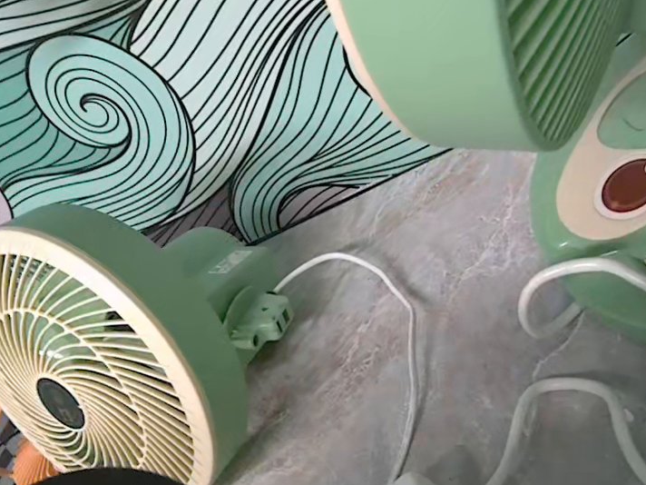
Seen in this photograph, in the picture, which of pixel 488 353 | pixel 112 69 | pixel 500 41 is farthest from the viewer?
pixel 112 69

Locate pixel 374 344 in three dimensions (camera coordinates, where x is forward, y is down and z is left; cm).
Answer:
(46.5, 7.5, -4.1)

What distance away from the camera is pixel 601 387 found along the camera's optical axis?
31.5 cm

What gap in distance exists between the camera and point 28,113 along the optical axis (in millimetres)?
589

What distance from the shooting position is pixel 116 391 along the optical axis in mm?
405

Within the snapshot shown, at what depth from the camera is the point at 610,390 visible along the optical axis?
0.312 m

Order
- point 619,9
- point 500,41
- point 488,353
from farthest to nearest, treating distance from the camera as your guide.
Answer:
point 488,353 → point 619,9 → point 500,41

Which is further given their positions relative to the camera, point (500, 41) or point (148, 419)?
point (148, 419)

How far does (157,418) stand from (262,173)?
0.257m

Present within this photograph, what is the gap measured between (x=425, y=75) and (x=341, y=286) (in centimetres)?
36.6

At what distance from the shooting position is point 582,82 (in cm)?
21.4

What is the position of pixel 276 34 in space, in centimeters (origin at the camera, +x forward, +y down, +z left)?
(48.3, -14.1, 3.3)

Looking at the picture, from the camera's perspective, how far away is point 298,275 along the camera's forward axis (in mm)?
582

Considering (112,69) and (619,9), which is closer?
(619,9)

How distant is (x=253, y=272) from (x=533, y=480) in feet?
0.923

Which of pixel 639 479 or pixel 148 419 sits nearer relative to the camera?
pixel 639 479

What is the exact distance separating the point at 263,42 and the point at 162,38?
0.080 m

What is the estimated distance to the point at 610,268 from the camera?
0.301 m

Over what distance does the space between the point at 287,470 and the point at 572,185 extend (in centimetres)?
27.3

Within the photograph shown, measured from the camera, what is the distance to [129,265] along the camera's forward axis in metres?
0.396

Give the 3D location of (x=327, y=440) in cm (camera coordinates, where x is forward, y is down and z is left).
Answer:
(43.8, 13.7, -0.5)

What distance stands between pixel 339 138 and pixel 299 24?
0.326 feet

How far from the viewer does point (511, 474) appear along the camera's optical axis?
0.332 meters
